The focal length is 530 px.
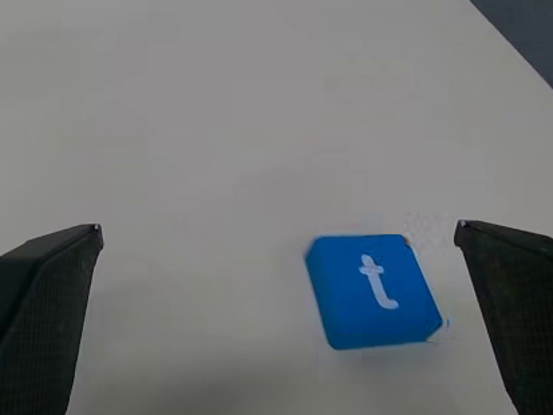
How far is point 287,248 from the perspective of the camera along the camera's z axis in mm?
169

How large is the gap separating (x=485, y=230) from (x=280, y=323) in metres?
0.069

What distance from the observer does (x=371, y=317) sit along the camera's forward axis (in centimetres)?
15.0

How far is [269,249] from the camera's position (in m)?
0.167

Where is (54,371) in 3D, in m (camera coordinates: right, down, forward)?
(-0.033, 0.024, 0.076)

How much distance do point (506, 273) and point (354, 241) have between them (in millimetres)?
77

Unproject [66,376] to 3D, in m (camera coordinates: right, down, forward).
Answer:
(-0.033, 0.027, 0.082)

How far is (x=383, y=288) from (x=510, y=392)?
68 millimetres

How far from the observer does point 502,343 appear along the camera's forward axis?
3.65 inches

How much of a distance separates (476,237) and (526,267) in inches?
0.69

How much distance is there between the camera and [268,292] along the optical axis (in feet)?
0.514

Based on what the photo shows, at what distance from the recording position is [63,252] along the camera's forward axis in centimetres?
8.1

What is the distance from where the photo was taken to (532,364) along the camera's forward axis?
83 mm

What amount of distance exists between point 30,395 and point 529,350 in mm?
72

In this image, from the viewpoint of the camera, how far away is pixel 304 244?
17.2 cm

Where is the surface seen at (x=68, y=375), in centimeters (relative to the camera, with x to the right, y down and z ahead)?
(-3.3, 2.7, 8.3)

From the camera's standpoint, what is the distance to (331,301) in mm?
153
